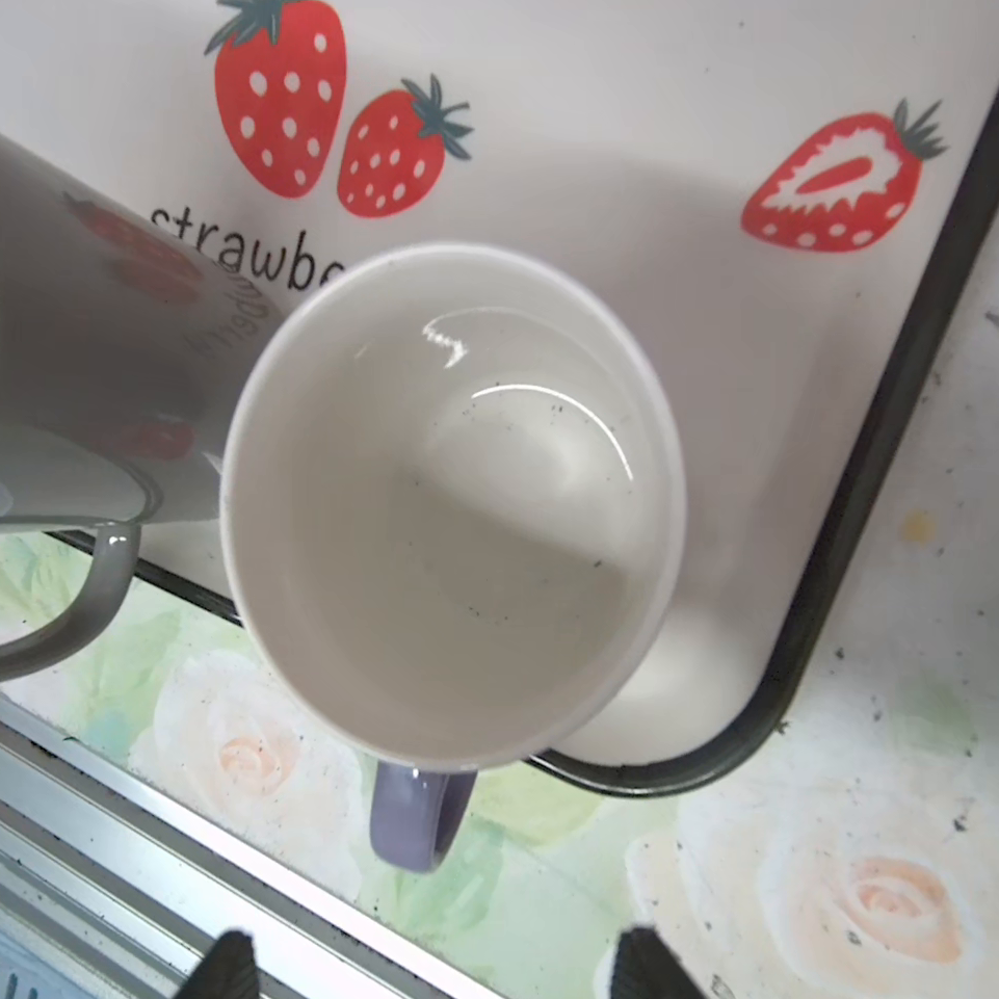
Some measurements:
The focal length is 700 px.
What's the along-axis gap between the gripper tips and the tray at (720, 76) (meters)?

About 0.153 meters, forward only.

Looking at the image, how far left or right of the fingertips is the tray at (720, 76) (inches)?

3.0 inches to the right to line up with the tray at (720, 76).

